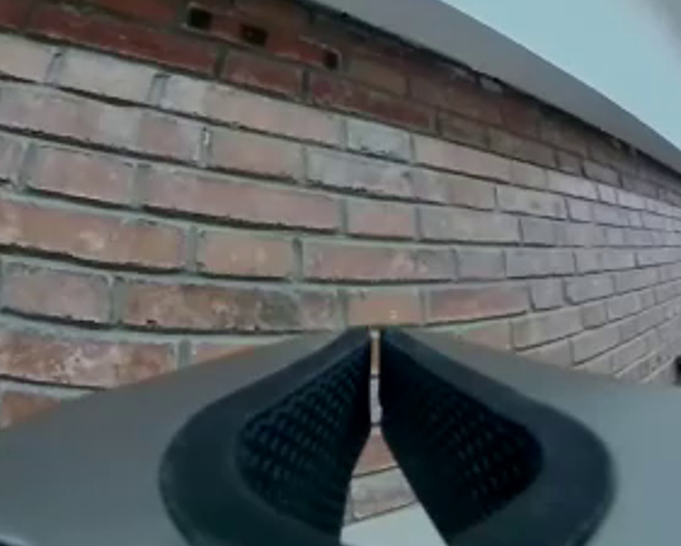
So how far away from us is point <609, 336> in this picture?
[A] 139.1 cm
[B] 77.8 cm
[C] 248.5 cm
[B]
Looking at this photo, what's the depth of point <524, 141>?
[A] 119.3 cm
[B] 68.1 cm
[B]
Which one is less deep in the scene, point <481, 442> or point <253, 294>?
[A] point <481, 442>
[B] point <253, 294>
[A]
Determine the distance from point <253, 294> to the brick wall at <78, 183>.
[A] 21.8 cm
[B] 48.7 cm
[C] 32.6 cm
[A]
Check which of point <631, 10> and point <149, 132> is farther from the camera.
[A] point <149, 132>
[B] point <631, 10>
[B]
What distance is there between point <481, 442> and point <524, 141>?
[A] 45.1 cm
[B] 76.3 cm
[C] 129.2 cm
[B]
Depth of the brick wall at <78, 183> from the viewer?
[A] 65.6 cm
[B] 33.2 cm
[B]
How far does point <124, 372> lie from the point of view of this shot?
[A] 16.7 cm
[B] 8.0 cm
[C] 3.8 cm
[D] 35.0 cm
[D]
